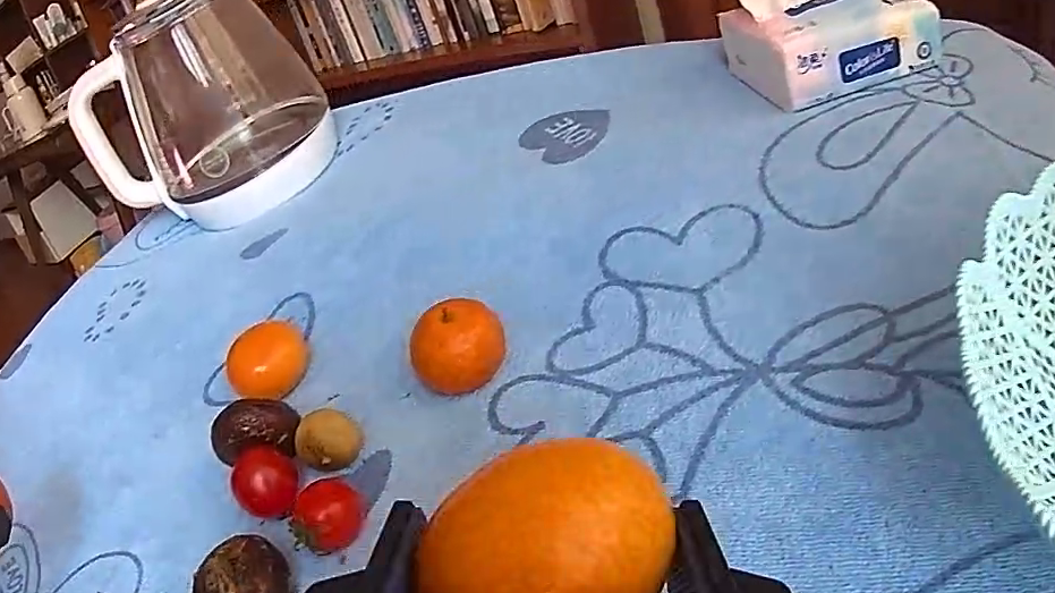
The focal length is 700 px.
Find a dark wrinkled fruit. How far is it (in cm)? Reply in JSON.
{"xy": [243, 424], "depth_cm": 26.3}
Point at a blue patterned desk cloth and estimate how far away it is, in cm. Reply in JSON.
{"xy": [715, 281], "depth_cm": 29.4}
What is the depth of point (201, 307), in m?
0.413
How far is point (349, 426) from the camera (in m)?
0.271
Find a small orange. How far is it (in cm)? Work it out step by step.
Pixel: (457, 342)
Endpoints: (457, 298), (457, 395)
Apparent size = 395 - 298 = 97 px
True size ≈ 3.9 cm
Distance = focal length * true size / apparent size = 700 * 3.9 / 97 = 28.1 cm
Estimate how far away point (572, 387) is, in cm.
27.4
